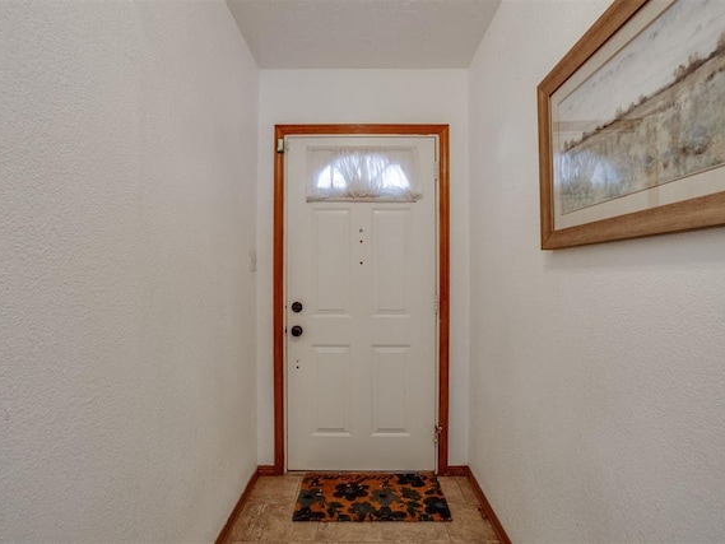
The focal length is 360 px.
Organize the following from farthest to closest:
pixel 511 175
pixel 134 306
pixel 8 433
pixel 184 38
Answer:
pixel 511 175
pixel 184 38
pixel 134 306
pixel 8 433

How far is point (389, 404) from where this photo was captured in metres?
2.19

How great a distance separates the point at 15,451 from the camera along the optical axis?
654mm

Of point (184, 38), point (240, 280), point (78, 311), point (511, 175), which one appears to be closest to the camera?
point (78, 311)

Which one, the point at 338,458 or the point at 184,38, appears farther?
the point at 338,458

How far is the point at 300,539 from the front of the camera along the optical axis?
164cm

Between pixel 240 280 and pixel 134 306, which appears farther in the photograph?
pixel 240 280

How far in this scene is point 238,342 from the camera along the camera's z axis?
6.03ft

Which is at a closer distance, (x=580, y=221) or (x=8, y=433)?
(x=8, y=433)

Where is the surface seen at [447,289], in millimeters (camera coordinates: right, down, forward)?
(514, 108, 2169)

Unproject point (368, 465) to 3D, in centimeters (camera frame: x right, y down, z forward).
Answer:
(4, 117, 217)

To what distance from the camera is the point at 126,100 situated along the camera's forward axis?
37.0 inches

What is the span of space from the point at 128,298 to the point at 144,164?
38 centimetres

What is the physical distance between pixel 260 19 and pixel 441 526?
262 centimetres

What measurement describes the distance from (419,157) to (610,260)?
1.46 meters

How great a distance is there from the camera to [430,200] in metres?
2.18

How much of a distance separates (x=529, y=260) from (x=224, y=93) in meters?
1.52

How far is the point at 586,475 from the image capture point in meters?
1.03

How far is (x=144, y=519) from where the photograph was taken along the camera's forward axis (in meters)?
1.02

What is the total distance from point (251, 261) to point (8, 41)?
145cm

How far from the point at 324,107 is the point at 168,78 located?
117 centimetres

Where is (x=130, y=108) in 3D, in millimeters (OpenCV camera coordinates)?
(-624, -438, 958)

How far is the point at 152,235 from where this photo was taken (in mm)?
1059
